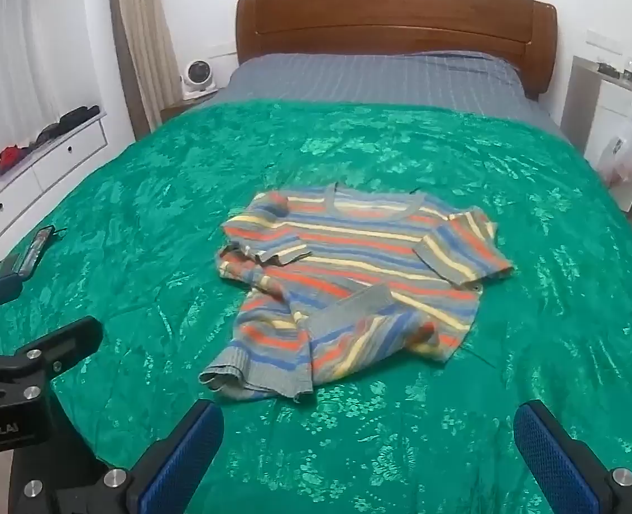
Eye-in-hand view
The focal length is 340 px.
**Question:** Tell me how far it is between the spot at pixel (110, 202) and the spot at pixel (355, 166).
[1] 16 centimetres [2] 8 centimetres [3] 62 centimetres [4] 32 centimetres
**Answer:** 3

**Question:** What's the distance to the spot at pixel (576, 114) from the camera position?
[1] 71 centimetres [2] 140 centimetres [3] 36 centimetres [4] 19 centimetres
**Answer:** 2

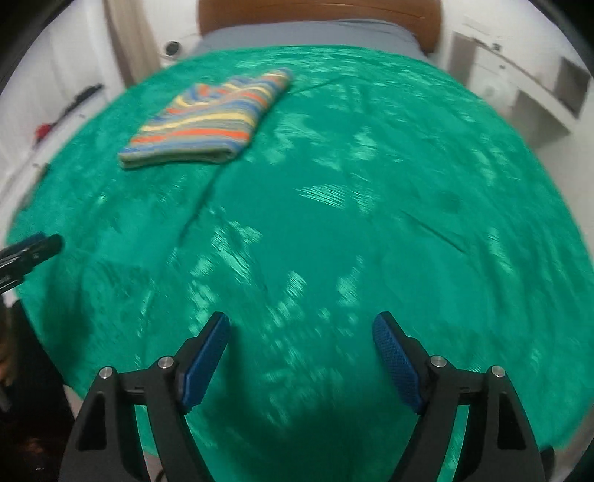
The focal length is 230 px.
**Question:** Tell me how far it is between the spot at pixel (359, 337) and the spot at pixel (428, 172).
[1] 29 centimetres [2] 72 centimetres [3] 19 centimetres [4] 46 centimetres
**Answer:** 3

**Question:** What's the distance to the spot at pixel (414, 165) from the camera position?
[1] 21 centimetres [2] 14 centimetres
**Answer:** 1

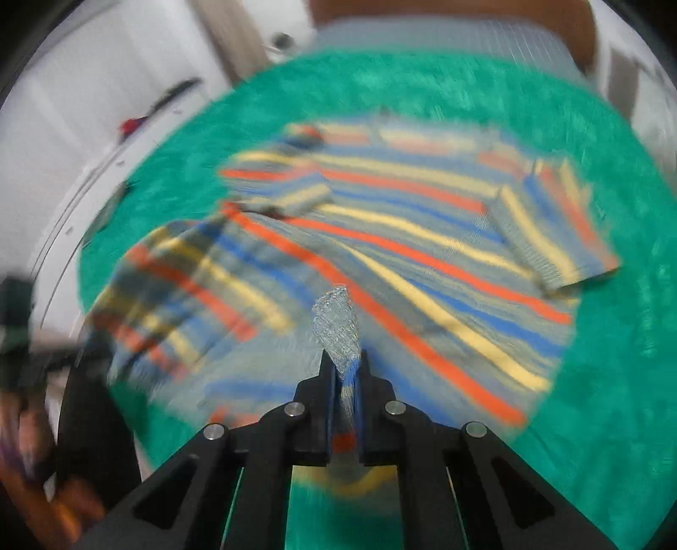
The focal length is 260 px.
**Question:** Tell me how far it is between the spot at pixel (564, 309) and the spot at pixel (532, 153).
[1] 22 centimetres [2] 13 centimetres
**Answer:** 1

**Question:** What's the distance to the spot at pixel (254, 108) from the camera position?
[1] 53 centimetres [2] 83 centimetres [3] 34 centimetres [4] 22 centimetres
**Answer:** 1

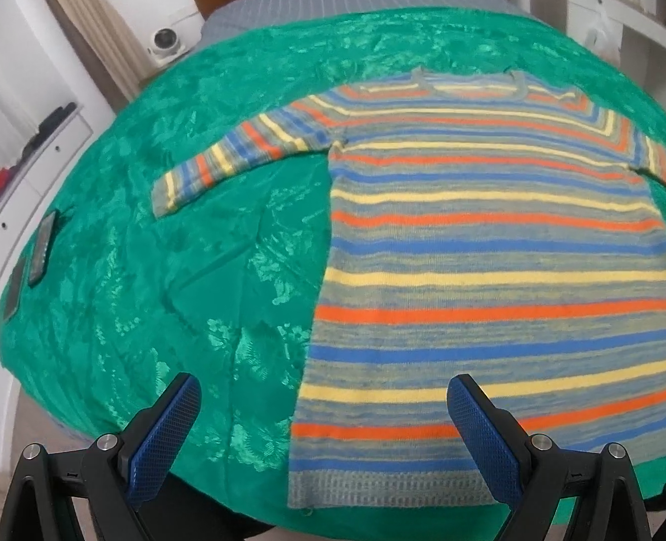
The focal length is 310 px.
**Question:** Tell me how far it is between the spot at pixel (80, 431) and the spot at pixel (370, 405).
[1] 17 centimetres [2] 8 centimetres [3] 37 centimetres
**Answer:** 3

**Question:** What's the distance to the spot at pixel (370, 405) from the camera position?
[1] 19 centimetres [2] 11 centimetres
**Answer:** 1

